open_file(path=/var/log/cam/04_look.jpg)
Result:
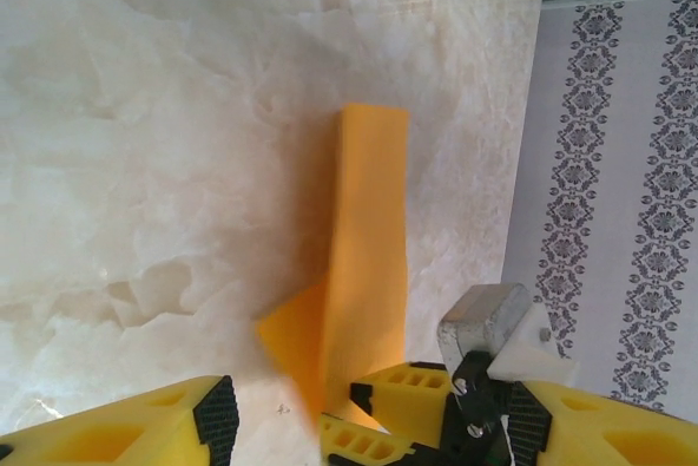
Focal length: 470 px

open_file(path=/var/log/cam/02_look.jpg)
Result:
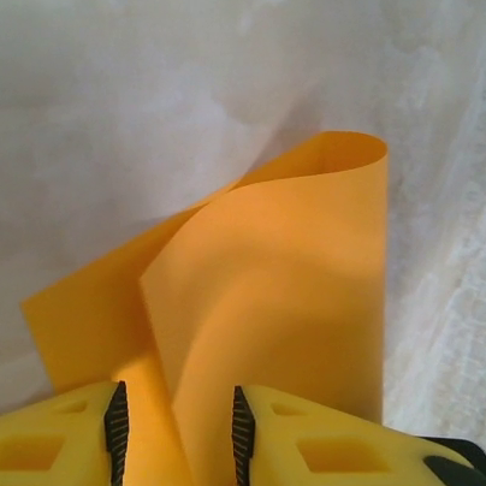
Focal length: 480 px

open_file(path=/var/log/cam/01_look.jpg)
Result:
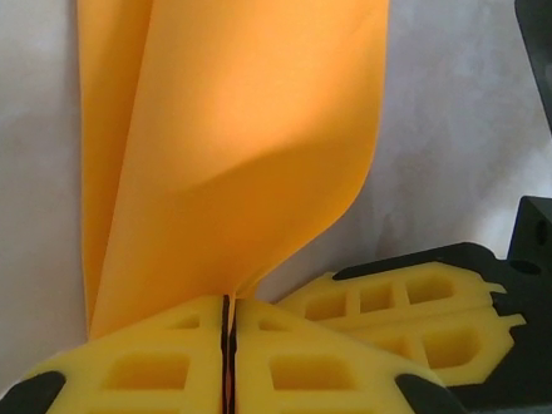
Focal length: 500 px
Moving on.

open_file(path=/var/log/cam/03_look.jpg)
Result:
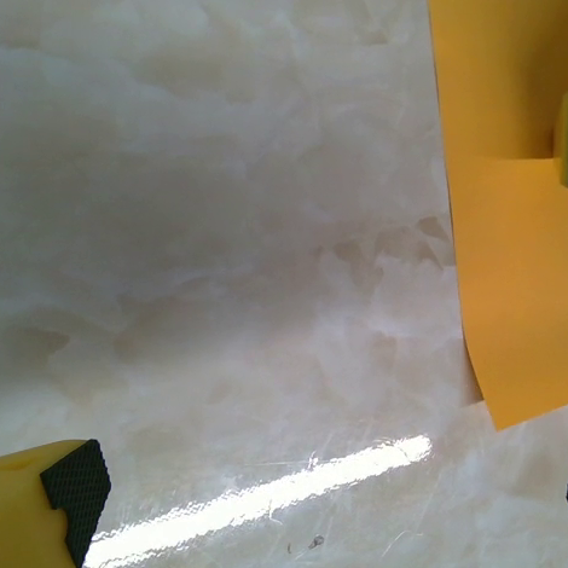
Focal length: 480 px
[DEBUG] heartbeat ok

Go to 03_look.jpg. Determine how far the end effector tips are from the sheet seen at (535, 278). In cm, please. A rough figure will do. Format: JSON {"answer_cm": 15}
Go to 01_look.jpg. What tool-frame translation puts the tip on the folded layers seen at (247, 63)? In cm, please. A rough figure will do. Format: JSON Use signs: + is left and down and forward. {"left_cm": 0, "down_cm": -5, "forward_cm": 1}
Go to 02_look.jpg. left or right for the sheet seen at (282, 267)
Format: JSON {"answer": "right"}
